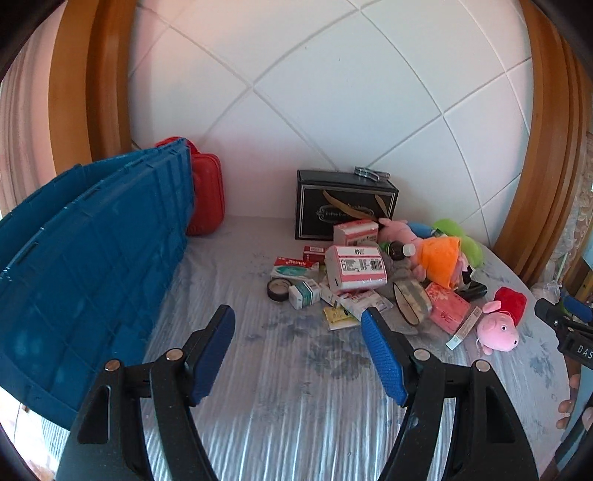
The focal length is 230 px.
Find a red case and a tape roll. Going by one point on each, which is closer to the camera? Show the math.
Red case: at (206, 194), depth ~ 56.5 cm
Tape roll: at (278, 289), depth ~ 47.0 cm
Compare the depths: 47.0 < 56.5
Answer: tape roll
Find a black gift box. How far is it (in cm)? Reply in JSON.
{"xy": [345, 201], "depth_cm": 58.0}
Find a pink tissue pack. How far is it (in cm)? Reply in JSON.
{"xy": [447, 307], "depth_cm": 38.4}
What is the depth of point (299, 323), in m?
0.420
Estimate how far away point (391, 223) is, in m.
0.568
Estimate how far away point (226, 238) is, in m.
0.647
